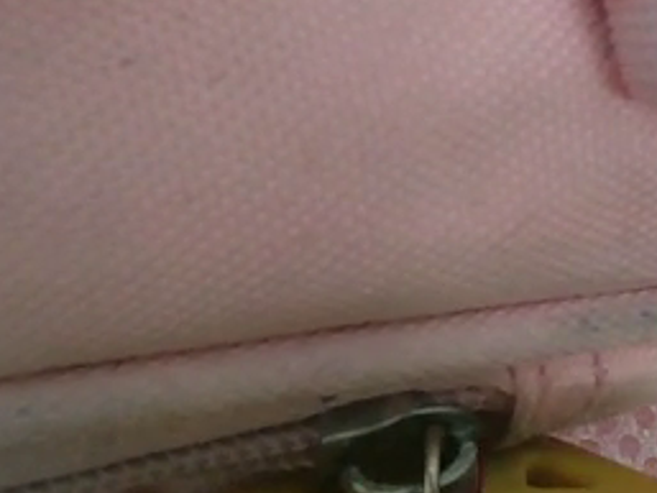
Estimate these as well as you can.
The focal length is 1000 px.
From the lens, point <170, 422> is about 0.088 m away.
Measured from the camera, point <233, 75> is 0.081 m away.
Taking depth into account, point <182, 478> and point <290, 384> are 0.015 m apart.
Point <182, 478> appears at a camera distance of 0.095 m.
